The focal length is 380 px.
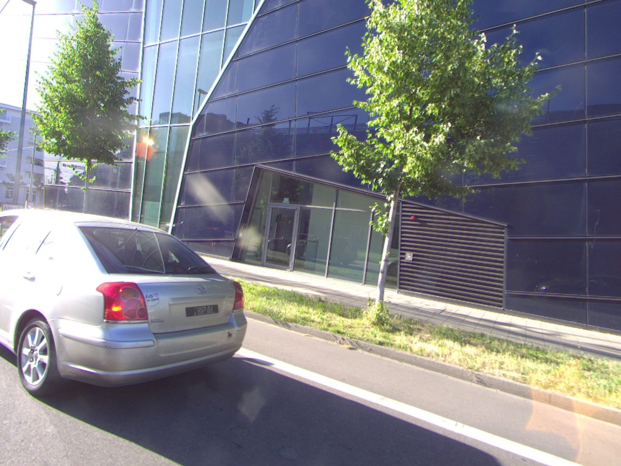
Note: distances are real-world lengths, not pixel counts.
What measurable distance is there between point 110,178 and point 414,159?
56.6 ft

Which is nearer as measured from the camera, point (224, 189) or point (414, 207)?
point (414, 207)

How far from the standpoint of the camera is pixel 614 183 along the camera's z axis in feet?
30.1

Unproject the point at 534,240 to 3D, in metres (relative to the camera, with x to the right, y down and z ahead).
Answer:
(5.55, 0.19, 9.77)

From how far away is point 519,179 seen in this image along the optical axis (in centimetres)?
1005

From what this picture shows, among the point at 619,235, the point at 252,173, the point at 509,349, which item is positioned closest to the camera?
the point at 509,349

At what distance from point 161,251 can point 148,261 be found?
0.87 ft

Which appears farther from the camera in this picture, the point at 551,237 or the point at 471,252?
the point at 471,252

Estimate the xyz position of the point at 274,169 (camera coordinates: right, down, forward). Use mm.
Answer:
(-1309, -2194, 13772)

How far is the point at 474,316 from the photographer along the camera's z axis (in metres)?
9.25

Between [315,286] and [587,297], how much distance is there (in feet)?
21.5

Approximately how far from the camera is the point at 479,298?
33.8ft

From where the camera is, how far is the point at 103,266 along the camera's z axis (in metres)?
3.04

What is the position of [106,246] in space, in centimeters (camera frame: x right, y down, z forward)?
(-187, 12, 343)

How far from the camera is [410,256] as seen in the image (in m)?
11.2

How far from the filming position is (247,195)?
46.9ft

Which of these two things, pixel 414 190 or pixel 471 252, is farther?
pixel 471 252

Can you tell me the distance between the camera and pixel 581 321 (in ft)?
30.2

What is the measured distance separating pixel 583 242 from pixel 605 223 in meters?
0.58

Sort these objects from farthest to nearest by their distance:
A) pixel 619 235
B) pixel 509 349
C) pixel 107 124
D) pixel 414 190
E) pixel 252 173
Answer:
pixel 252 173 > pixel 107 124 > pixel 619 235 > pixel 414 190 > pixel 509 349

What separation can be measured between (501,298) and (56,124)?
1258 centimetres

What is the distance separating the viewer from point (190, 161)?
1579 cm

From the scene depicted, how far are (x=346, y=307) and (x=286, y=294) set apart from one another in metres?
1.51
